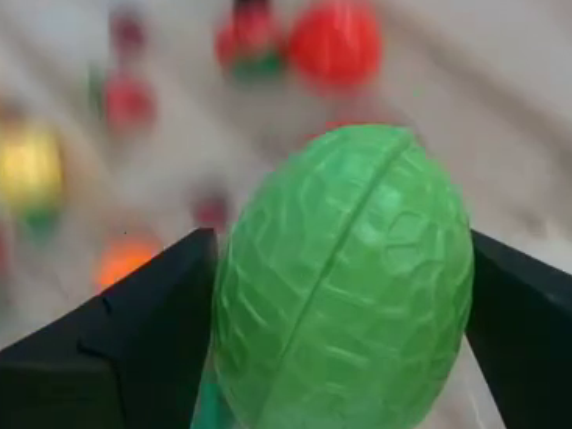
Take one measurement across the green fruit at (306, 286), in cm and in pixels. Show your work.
True size ≈ 4.5 cm
Edges: (217, 286), (471, 286)
Size in the image = 471 − 217 = 254 px
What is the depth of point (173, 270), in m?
0.08
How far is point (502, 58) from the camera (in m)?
0.29
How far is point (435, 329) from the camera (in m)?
0.08
